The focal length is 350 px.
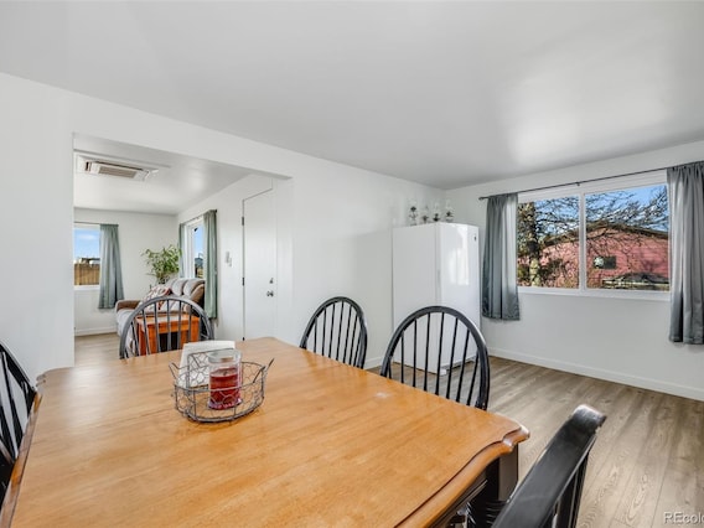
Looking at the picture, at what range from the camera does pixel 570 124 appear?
8.74 feet

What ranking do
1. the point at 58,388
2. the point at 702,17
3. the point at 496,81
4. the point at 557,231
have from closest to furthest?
1. the point at 58,388
2. the point at 702,17
3. the point at 496,81
4. the point at 557,231

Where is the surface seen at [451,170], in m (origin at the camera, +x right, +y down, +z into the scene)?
(1.13, -1.07, 3.96)

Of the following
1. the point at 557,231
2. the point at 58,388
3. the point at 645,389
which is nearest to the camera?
the point at 58,388

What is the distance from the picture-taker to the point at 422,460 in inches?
31.0

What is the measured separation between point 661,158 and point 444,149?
1.99 meters

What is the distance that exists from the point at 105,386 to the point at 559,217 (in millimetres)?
4342

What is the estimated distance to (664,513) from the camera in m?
1.64

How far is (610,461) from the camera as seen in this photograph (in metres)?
2.07

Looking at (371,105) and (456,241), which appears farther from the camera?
(456,241)

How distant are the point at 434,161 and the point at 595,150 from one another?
145 cm

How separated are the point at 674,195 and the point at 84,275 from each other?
8422 mm

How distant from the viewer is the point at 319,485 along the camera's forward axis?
70 centimetres

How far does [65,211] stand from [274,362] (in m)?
1.71

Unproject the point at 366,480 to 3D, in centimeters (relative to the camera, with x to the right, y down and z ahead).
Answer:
(3, 45, 71)

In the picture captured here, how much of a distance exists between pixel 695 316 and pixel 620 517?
7.36 feet

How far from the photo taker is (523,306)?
4165 millimetres

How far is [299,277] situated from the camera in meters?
3.32

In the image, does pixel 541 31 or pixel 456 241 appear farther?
pixel 456 241

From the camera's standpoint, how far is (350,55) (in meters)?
1.79

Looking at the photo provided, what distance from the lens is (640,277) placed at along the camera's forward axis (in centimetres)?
340

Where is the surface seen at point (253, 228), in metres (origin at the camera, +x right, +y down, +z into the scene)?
(-1.16, -0.42, 4.03)

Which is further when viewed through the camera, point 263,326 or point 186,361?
point 263,326
